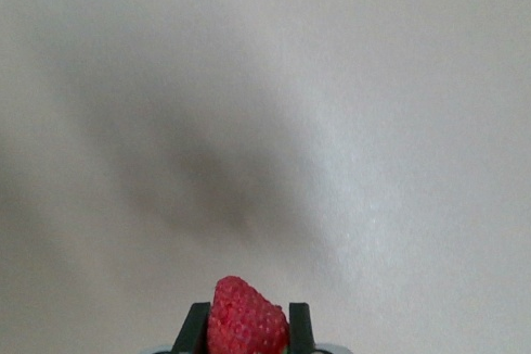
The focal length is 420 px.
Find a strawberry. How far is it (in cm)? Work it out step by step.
Position in the image: (247, 328)
Edge pixels: (207, 335), (288, 335)
Size in pixels = 288 - 207 = 81 px
Physical size ≈ 2.7 cm
Distance = focal length * physical size / size in pixels = 420 * 2.7 / 81 = 14.0 cm
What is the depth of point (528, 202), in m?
0.243
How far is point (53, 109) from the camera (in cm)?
24.1
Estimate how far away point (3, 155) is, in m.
0.242
